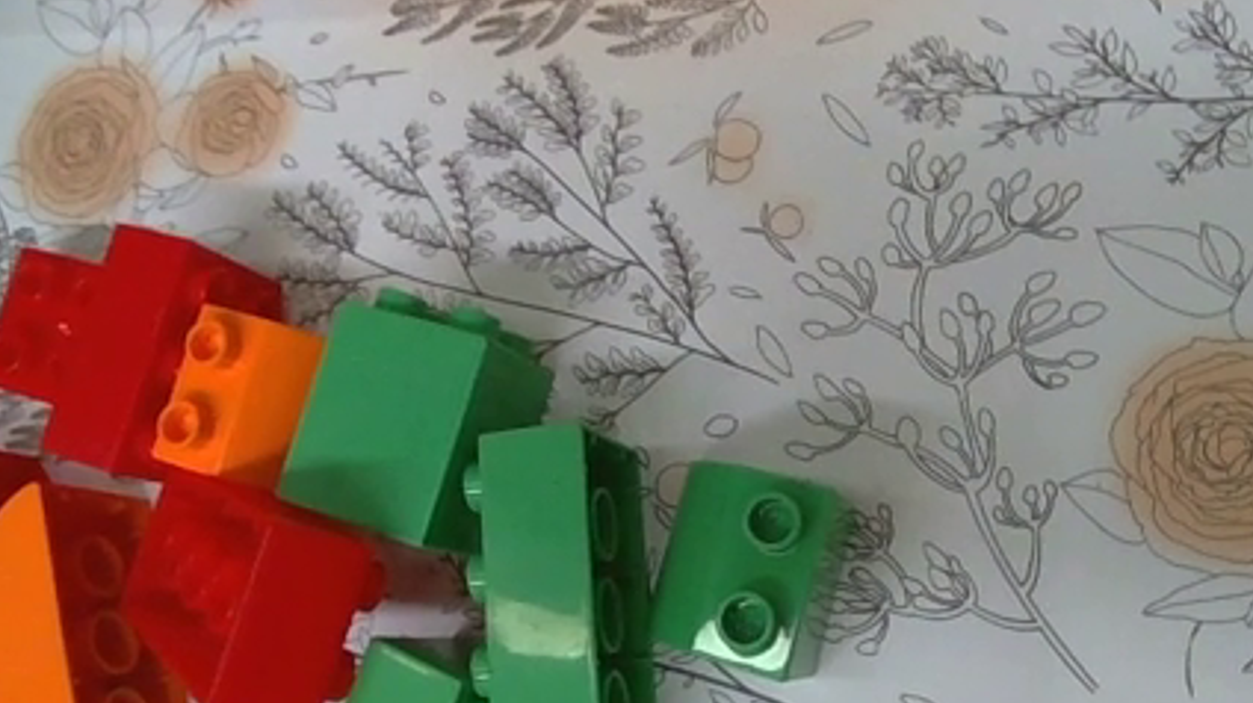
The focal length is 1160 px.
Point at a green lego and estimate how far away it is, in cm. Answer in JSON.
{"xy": [749, 574], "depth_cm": 18.3}
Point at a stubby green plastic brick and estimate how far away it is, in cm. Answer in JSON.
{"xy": [562, 666], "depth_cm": 18.6}
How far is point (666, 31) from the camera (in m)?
0.238
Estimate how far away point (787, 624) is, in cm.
18.0
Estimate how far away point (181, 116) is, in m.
0.270
